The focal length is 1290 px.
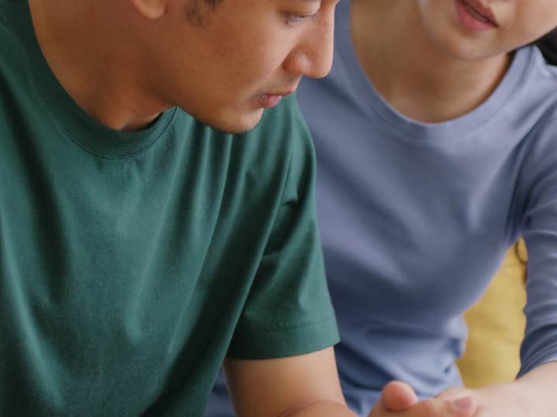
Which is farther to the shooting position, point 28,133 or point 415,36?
point 415,36

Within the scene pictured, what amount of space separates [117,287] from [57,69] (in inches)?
7.0

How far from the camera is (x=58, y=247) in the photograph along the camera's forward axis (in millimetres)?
1005

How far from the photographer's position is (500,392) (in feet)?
3.59

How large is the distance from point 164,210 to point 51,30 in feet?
0.56

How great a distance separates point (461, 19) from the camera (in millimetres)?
1313

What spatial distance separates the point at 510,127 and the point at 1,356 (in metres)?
0.64

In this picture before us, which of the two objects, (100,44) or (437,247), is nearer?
(100,44)

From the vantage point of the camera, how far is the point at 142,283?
1.06 meters

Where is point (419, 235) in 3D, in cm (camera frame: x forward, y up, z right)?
(138, -3, 15)

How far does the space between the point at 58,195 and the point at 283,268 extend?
240mm

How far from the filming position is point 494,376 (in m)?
1.75

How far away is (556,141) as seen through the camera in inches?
54.7

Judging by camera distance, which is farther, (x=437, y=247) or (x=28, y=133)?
(x=437, y=247)

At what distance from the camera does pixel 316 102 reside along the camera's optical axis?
4.59 feet

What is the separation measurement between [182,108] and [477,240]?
48 cm

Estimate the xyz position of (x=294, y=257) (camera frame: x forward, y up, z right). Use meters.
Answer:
(1.15, -0.04, 0.01)

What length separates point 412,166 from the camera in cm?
139

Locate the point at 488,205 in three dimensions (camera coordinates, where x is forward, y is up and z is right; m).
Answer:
(1.39, 0.00, 0.23)

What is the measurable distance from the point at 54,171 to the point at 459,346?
68 centimetres

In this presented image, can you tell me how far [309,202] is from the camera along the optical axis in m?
1.17
